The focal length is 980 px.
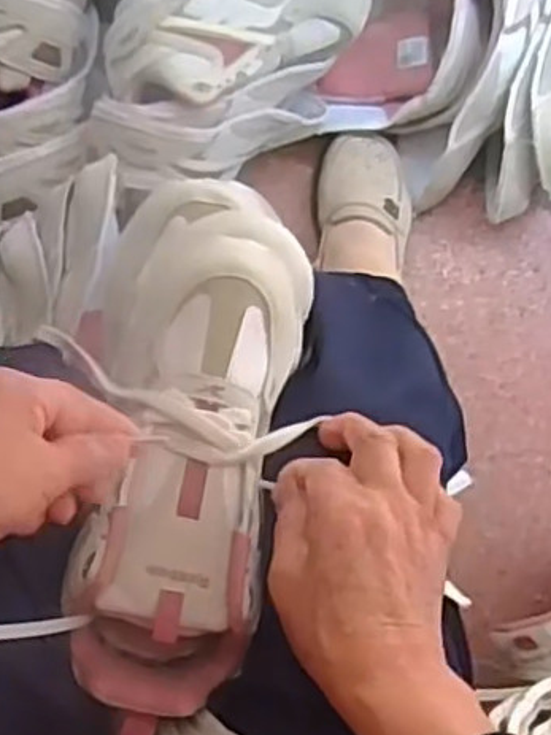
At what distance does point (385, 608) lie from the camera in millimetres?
395

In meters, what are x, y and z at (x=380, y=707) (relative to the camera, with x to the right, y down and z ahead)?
(0.040, 0.131, 0.371)

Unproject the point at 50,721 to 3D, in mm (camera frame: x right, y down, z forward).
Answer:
(-107, 169, 447)

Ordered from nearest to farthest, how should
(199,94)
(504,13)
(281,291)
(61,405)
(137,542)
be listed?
(61,405), (137,542), (281,291), (199,94), (504,13)

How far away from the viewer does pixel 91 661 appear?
0.467 m

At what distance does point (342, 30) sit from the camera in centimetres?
88.5

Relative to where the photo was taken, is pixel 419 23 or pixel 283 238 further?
pixel 419 23

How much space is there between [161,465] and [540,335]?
0.601m

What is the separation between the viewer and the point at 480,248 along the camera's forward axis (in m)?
0.975

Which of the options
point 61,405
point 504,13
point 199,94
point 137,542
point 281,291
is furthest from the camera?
point 504,13

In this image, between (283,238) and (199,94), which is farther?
(199,94)

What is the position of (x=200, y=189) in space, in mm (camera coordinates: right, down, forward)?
(-43, -99, 564)

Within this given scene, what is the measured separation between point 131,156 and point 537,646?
506mm

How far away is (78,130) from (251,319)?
1.500 feet

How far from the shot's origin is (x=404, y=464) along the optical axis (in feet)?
1.461

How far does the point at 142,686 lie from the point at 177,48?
50.8 cm

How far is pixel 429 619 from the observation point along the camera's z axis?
411 mm

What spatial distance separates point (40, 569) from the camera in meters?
0.453

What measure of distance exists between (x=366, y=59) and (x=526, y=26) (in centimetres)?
15.0

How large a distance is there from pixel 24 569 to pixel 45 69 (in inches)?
21.79

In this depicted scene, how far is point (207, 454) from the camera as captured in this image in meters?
0.458

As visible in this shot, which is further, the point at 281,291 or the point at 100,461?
the point at 281,291

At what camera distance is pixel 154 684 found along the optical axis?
0.471 meters
